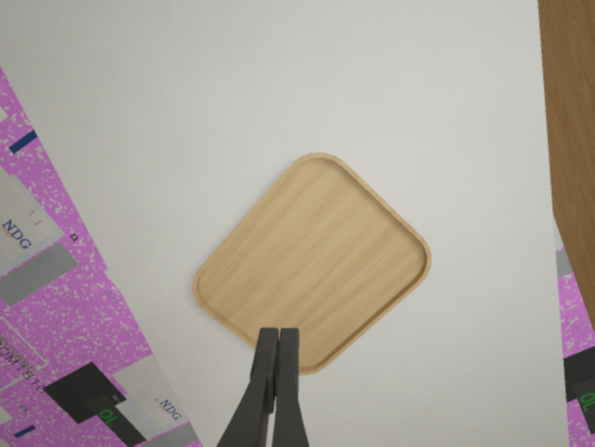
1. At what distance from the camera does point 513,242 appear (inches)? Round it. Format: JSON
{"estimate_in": 10}
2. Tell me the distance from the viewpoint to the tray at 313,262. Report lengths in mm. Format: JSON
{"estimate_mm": 256}
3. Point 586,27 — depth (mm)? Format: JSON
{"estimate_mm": 787}
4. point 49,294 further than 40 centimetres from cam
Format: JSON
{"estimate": false}
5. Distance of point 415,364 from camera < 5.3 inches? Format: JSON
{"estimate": false}
